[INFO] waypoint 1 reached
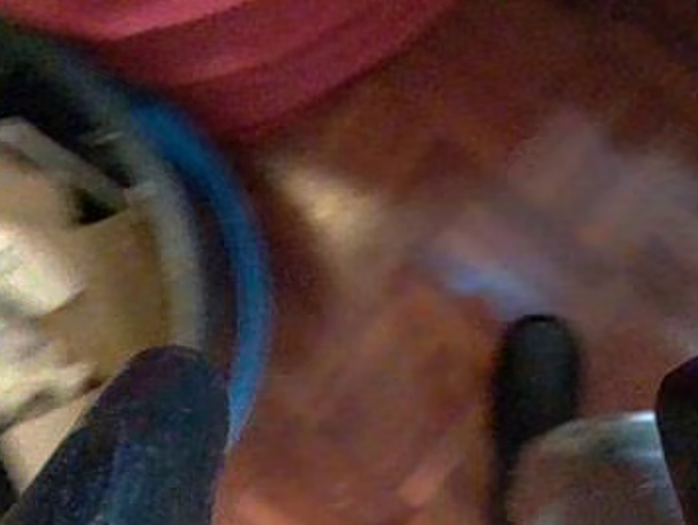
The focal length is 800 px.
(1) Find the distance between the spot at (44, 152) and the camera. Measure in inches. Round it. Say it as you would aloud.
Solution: Eighteen inches.
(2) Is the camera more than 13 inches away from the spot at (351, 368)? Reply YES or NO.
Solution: YES.
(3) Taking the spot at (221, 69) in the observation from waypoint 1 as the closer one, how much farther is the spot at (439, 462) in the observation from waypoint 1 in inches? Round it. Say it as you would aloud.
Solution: Seven inches.
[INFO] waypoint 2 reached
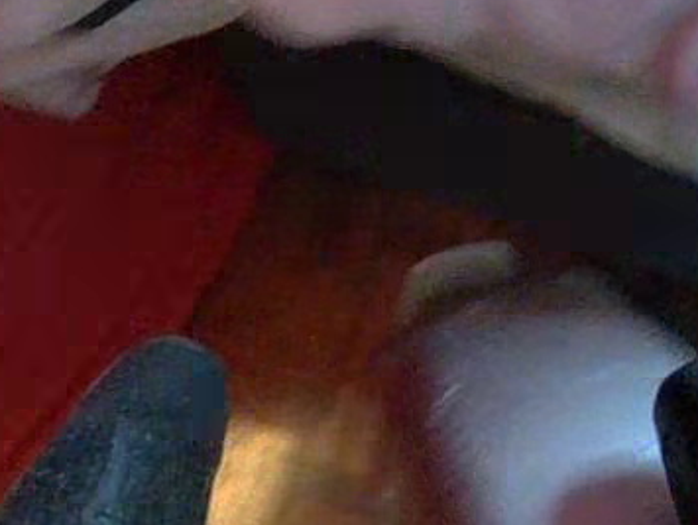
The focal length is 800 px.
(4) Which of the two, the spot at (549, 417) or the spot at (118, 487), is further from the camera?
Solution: The spot at (549, 417).
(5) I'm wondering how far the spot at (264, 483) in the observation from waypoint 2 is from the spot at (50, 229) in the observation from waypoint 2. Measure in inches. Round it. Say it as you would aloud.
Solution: Ten inches.
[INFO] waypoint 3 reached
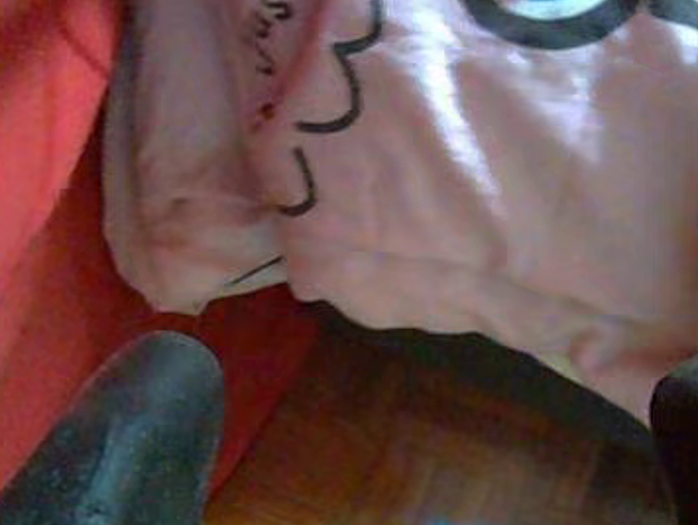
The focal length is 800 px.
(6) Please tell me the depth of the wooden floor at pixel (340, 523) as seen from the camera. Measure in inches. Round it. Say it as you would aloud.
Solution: Twenty-seven inches.
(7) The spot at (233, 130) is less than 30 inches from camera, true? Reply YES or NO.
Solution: YES.
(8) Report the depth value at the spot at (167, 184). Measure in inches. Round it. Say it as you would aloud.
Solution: Fifteen inches.
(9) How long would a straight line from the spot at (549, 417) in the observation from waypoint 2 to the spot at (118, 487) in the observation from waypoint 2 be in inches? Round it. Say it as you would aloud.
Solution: Three inches.
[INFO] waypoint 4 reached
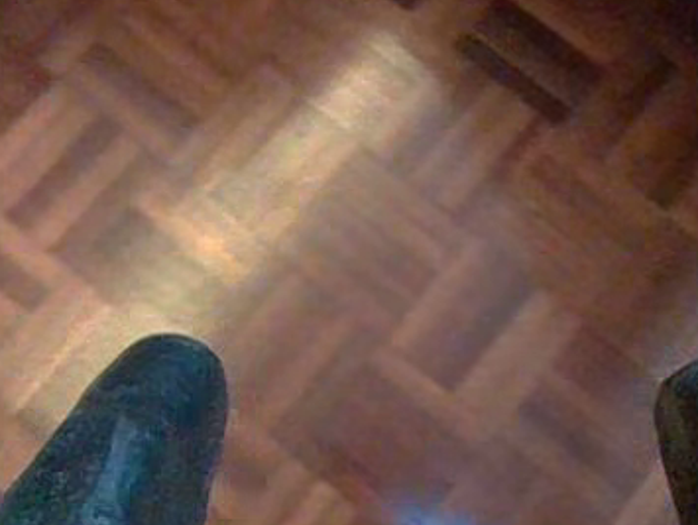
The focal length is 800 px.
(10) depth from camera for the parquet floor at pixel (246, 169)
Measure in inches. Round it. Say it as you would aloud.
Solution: Twenty-nine inches.
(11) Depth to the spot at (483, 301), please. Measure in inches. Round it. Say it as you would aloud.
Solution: Twenty-eight inches.
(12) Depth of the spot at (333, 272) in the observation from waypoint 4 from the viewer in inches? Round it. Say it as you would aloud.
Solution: Twenty-eight inches.
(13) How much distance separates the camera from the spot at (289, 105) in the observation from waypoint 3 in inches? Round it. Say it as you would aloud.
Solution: Twelve inches.
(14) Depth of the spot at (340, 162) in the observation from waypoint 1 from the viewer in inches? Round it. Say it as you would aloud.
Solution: Twenty-five inches.
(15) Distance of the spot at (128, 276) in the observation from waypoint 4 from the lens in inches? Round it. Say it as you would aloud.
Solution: Twenty-eight inches.
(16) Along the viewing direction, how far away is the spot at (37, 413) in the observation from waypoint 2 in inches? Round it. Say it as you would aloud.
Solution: Sixteen inches.
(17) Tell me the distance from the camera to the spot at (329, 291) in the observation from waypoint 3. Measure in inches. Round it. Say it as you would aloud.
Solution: Thirteen inches.
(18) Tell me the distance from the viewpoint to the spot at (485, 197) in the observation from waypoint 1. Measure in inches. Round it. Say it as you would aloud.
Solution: Twenty-five inches.
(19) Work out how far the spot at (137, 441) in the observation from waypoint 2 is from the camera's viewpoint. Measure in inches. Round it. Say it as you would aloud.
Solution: Three inches.
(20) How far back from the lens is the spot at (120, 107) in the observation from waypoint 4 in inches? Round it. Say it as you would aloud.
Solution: Thirty inches.
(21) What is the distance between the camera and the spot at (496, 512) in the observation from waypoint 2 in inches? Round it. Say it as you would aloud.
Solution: Four inches.
